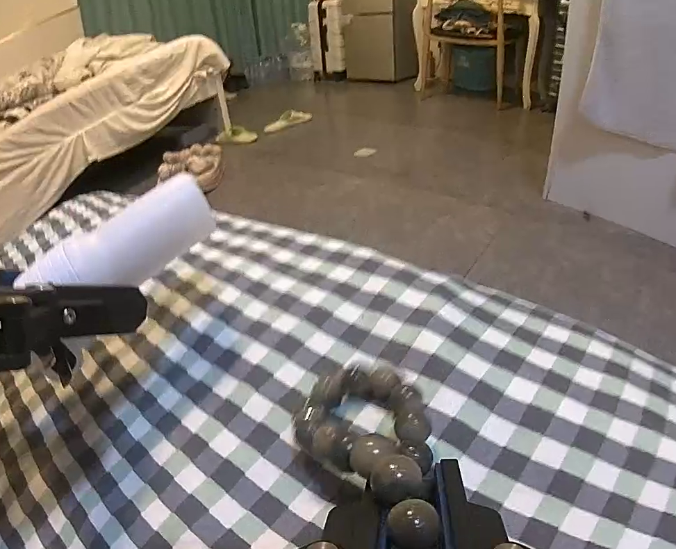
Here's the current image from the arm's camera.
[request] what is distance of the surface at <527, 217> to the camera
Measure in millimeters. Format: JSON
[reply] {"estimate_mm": 1203}
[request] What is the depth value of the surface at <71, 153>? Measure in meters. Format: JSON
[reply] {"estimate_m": 1.528}
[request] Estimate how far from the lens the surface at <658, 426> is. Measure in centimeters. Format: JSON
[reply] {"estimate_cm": 11.1}
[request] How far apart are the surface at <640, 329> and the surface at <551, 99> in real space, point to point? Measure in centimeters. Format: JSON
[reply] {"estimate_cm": 181.4}
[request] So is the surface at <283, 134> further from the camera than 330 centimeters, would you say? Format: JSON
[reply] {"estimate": false}
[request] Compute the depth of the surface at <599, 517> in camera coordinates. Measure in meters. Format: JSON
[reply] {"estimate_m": 0.094}
